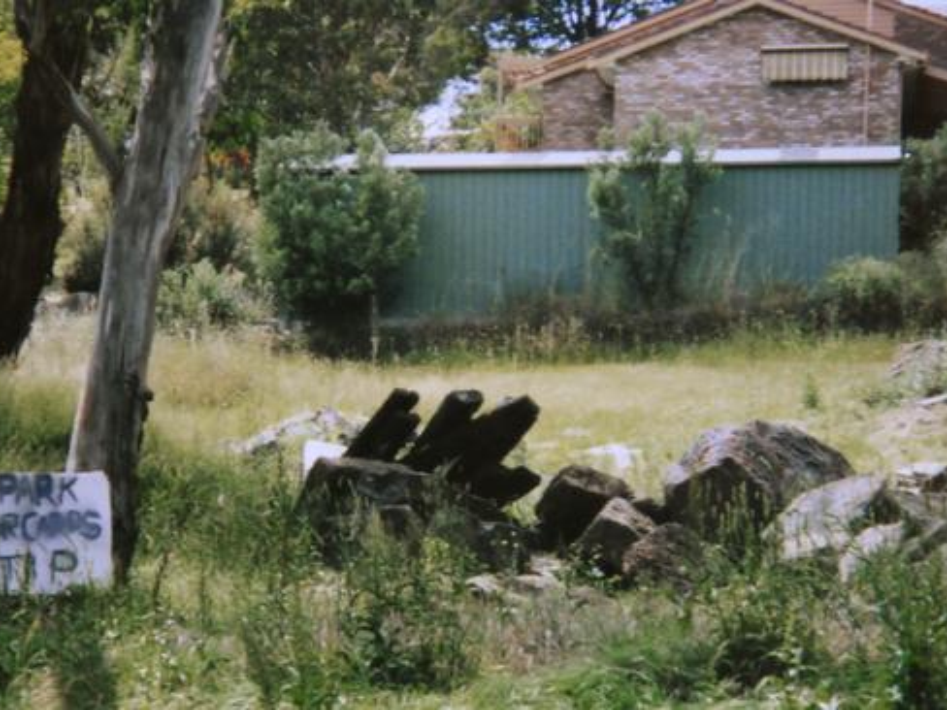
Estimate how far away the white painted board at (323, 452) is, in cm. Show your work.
Edge pixels: (301, 472), (346, 447)
Actual size ≈ 33.6 cm
Size in the image = sqrt((346 - 301)^2 + (472 - 447)^2) = 51 px
Focal length ≈ 1330 px
Depth = focal length * actual size / size in the image = 1330 * 33.6 / 51 = 876.2 cm
